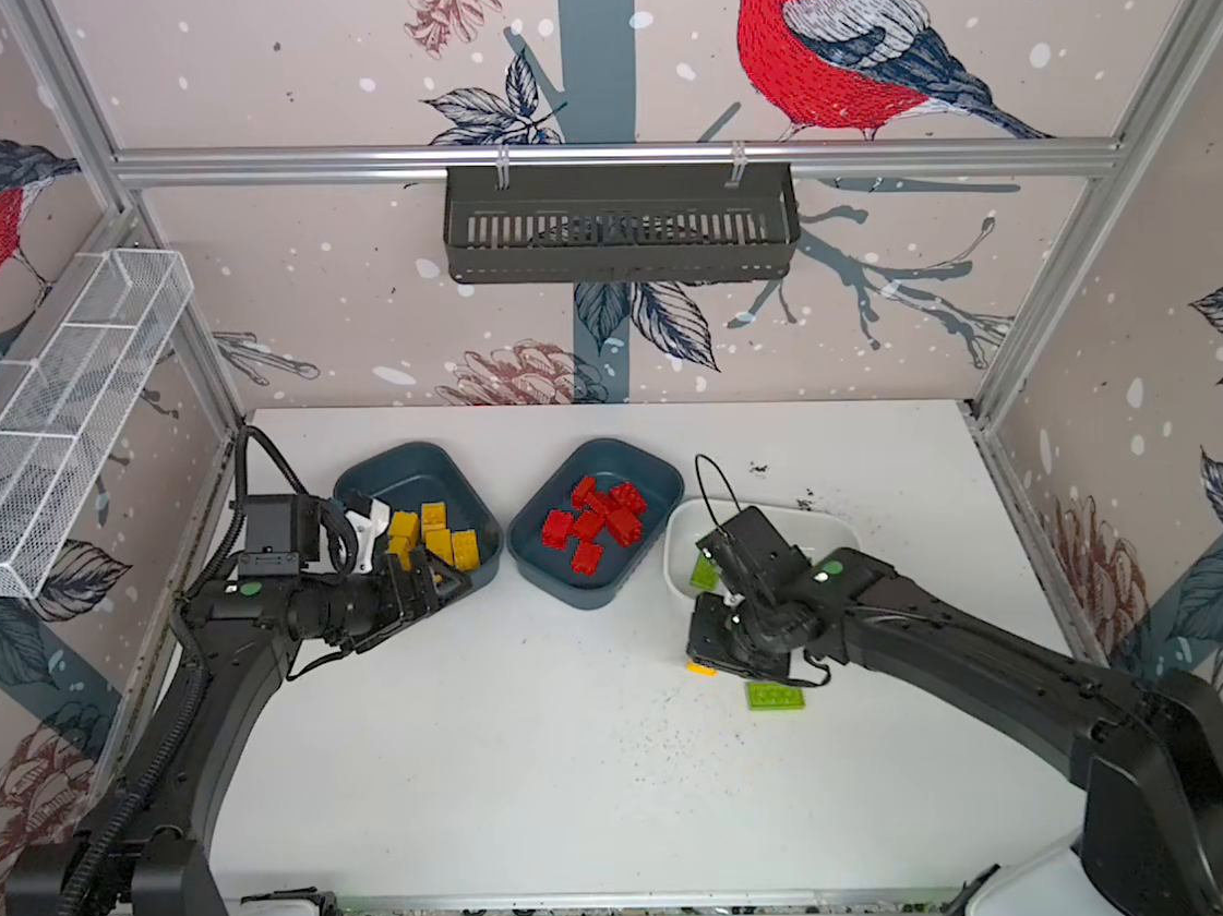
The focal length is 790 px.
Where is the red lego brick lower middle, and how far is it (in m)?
(623, 495), 1.112 m
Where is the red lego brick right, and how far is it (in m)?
(624, 521), 1.078 m
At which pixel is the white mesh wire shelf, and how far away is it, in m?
(51, 418), 0.810 m
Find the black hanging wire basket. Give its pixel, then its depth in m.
(503, 224), 0.974 m
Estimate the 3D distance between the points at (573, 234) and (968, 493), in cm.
67.7
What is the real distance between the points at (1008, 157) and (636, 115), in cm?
45.0
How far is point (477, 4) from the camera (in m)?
0.870
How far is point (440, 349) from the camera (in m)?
1.223
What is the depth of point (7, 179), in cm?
82.8
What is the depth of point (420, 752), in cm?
89.4
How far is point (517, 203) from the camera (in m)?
0.978
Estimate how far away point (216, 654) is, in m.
0.544
